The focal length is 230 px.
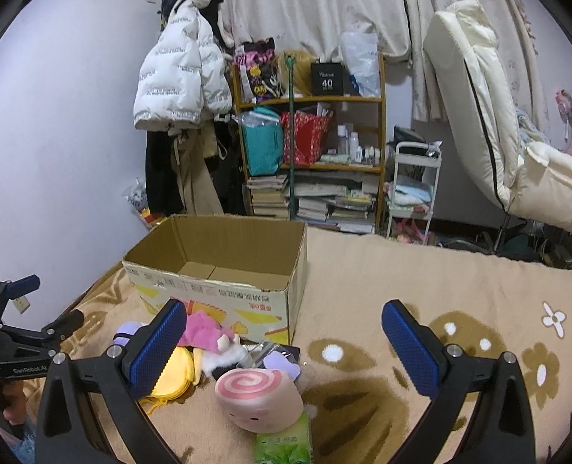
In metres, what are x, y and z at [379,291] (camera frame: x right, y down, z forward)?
(0.155, 0.099, 0.354)

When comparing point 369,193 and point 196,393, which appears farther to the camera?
point 369,193

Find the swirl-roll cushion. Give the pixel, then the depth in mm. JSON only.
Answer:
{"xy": [259, 398], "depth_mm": 158}

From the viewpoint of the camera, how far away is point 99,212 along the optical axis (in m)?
0.934

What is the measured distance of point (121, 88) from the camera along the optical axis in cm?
85.6

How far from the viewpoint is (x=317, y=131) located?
38.75 inches

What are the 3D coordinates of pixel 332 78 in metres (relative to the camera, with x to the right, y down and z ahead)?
(0.204, -0.678, 0.844)

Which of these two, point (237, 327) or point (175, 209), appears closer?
point (237, 327)

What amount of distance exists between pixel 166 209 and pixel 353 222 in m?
0.974

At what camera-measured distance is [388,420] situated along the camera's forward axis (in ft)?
0.568

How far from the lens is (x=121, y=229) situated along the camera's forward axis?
1.076m

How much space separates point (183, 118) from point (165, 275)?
76.3 centimetres

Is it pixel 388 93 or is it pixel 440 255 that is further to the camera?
pixel 388 93

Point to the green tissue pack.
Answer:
(285,447)

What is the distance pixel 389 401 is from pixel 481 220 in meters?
1.471

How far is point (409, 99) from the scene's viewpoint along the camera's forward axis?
96.5cm

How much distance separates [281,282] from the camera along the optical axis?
1.250ft

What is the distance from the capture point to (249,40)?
952 mm

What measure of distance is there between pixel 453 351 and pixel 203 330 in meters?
0.247
